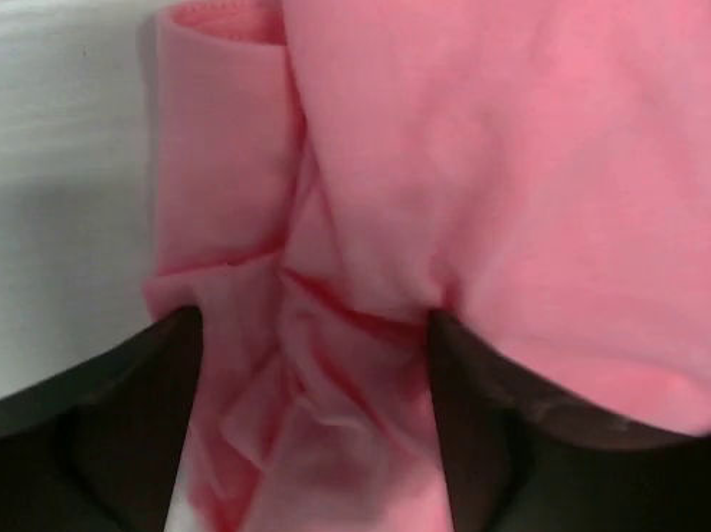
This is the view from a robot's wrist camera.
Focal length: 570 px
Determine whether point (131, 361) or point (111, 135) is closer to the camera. point (131, 361)
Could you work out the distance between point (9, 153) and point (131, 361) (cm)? 5.9
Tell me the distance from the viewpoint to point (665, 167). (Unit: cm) 14.7
